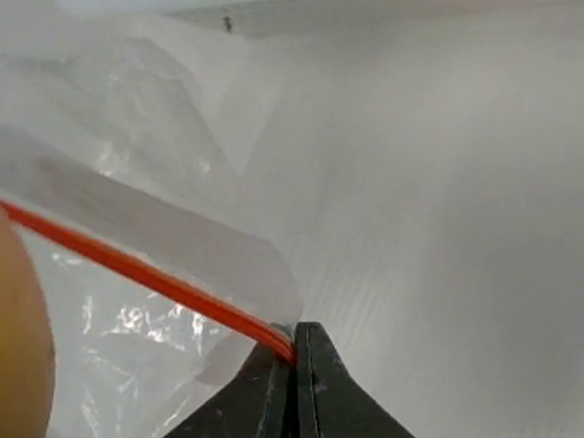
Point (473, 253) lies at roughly 0.31 metres from the camera.
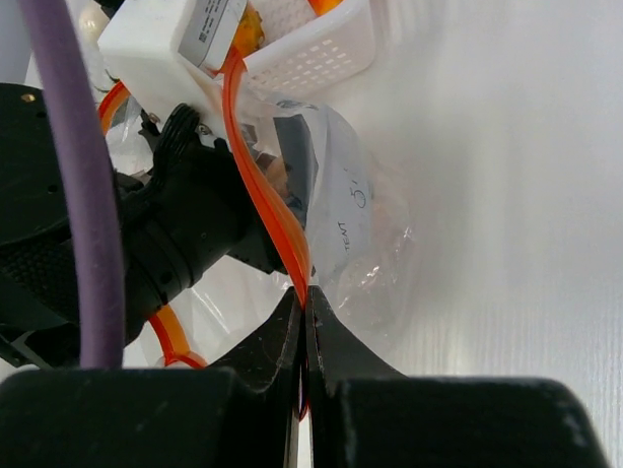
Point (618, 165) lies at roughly 0.25 metres from the camera.
